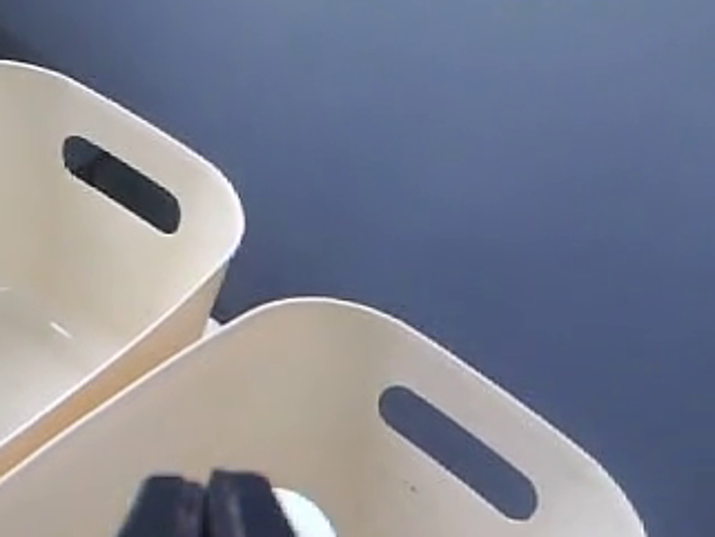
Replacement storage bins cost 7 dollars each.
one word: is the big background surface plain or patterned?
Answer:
Plain
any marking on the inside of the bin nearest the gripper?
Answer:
There's a small dark speck on the inner wall below the handle slot.
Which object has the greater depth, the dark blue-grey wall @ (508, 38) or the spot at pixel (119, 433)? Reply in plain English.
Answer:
The dark blue-grey wall @ (508, 38) is the farther one.
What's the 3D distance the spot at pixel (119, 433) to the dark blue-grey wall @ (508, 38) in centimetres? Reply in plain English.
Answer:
About 47.9 centimeters.
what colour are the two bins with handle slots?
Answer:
cream / off-white
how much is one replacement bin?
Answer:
7 dollars
